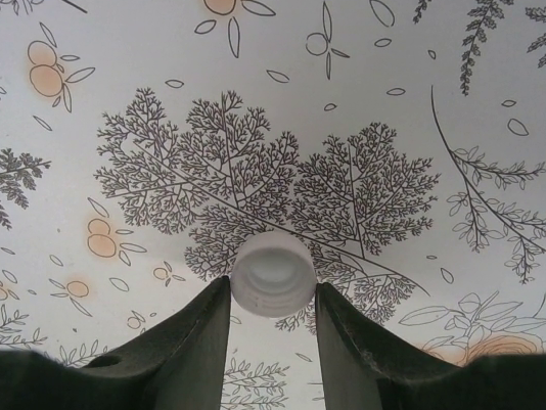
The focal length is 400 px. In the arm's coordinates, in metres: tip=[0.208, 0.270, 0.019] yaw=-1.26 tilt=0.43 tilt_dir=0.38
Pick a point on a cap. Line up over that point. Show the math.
Cap: at (273, 274)
Going straight down, the gripper lands at: (272, 288)
Offset right in the image ≈ 0.001 m
Offset up in the image ≈ 0.010 m
Image right, in the arm's axes = (cos(yaw), sin(yaw)) = (cos(-1.26), sin(-1.26)) = (0.306, -0.952)
Image up, in the arm's axes = (-sin(yaw), cos(yaw)) = (0.952, 0.306)
Move = offset right × image right + offset up × image up = 0.001 × (0.306, -0.952) + 0.010 × (0.952, 0.306) = (0.010, 0.002) m
Goal = tip + move = (0.208, 0.270) + (0.010, 0.002) = (0.218, 0.272) m
Distance to move = √(0.010² + 0.002²) = 0.010 m
Lined up before the move (within 0.02 m)? 0.010 < 0.02, so yes
